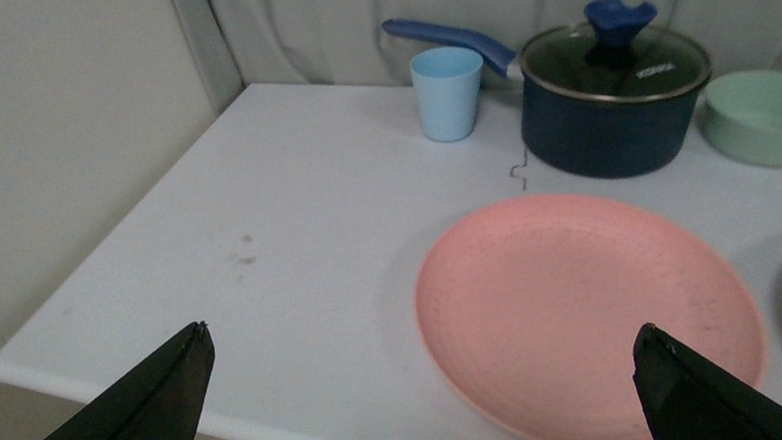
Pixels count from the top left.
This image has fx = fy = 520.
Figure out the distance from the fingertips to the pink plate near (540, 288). The fingertips are 34.4 centimeters from the pink plate.
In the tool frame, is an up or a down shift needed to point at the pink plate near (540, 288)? Shift down.
